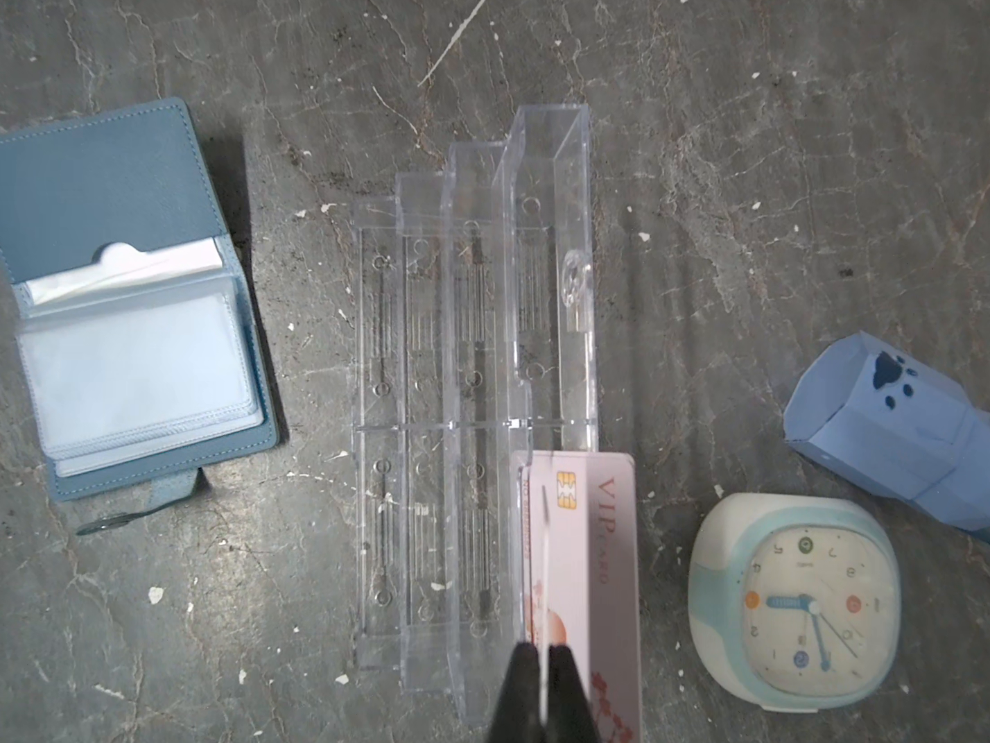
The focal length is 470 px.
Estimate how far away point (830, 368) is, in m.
0.24
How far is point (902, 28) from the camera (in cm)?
28.3
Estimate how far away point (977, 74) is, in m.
0.29
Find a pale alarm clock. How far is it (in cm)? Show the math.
Position in the image: (795, 570)
Edge pixels: (688, 598), (900, 608)
Apparent size = √((900 - 688)² + (608 - 598)²) = 212 px
Physical size ≈ 10.0 cm
Distance = focal length · physical size / apparent size = 470 · 10.0 / 212 = 22.2 cm
